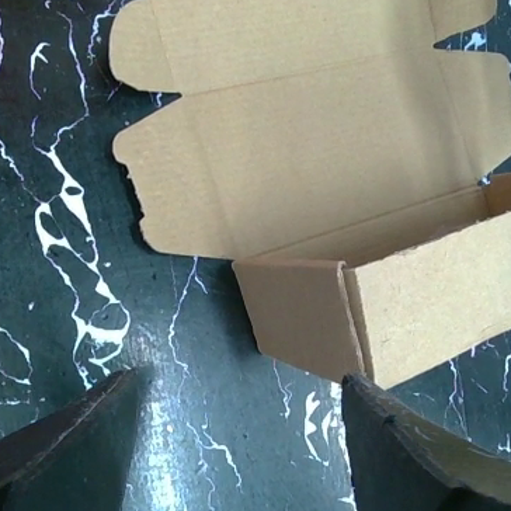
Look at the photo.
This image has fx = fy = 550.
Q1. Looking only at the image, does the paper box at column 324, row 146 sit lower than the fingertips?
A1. No

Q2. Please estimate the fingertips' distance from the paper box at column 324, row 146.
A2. Around 19.9 centimeters

